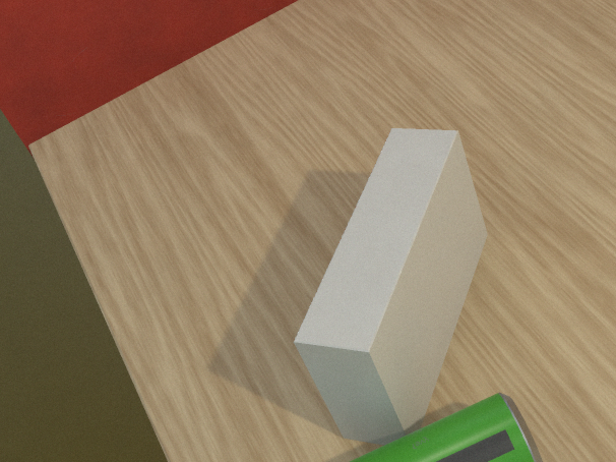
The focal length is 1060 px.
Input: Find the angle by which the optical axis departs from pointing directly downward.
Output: About 47°
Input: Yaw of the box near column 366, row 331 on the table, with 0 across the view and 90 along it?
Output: About 68°
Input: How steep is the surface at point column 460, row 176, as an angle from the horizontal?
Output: About 90°
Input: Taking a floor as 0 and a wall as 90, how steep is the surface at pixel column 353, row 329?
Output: About 0°
